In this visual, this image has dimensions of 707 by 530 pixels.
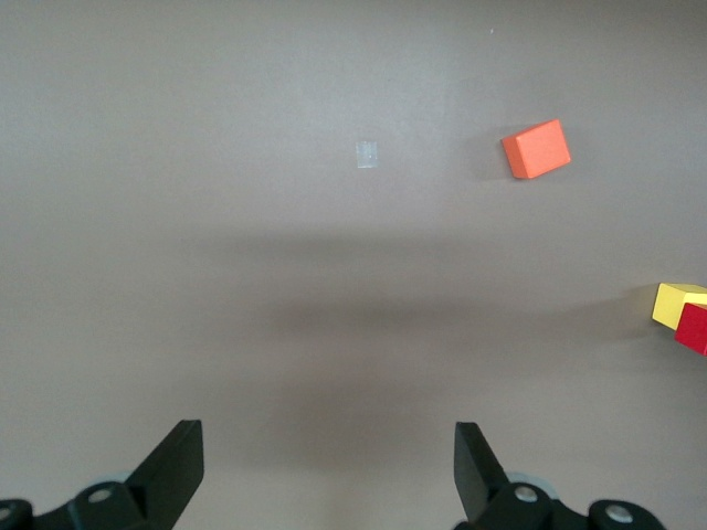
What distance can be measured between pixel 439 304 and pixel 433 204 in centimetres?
12.9

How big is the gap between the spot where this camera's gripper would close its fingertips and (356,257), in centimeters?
38.4

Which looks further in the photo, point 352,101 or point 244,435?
point 244,435

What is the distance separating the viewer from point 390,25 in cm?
47.5

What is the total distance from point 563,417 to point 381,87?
505 mm

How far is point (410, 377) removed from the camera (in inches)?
22.87

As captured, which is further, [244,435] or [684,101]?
[244,435]

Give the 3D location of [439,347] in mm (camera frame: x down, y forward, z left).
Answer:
(103, 570, -109)

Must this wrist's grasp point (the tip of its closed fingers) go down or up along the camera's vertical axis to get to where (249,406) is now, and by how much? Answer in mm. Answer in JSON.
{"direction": "down", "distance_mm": 128}

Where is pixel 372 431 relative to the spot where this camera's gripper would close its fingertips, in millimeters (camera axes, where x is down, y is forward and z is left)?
(165, 437, -33)

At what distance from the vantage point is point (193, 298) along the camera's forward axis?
1.814 feet

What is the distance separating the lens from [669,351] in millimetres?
574

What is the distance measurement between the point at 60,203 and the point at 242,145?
0.24 meters

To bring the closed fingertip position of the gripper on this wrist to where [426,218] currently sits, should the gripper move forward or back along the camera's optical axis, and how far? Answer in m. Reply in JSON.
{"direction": "forward", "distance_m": 0.364}

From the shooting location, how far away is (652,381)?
0.58m

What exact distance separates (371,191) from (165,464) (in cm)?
43.3

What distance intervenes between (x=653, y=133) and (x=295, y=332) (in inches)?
19.75

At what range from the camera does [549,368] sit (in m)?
0.58

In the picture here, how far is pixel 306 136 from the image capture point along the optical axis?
0.50m

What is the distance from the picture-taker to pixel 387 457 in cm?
61.2

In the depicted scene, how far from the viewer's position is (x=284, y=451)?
23.98 inches

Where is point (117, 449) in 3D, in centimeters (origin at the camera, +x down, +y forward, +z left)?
(25.9, 60.9, 34.3)

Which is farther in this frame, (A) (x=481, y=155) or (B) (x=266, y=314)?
(B) (x=266, y=314)

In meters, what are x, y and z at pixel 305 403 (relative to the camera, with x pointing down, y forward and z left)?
(0.185, 0.591, 0.071)

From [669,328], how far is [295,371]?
505 millimetres
